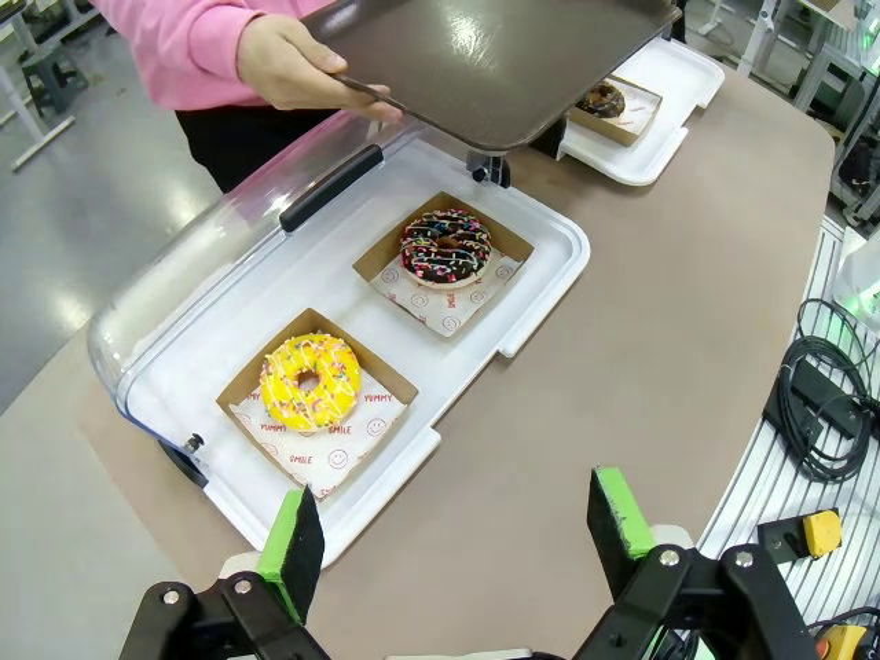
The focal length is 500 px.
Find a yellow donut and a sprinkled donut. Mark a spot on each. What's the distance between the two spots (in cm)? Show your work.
Yellow donut: at (325, 356), depth ≈ 44.3 cm
Sprinkled donut: at (444, 246), depth ≈ 49.7 cm
Gap in the image plane ≈ 15.4 cm
Depth gap = 49.7 - 44.3 = 5.4 cm
Distance = √(gap in the image plane² + depth gap²) = √(15.4² + 5.4²) = 16.3 cm
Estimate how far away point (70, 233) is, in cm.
176.2
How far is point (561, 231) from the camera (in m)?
0.530
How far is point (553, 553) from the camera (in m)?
0.397
